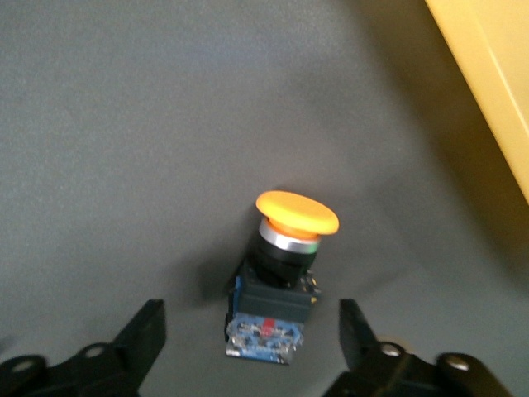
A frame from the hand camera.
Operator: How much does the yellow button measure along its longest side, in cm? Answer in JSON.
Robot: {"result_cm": 3.9}
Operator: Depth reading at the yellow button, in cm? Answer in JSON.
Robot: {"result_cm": 14.1}
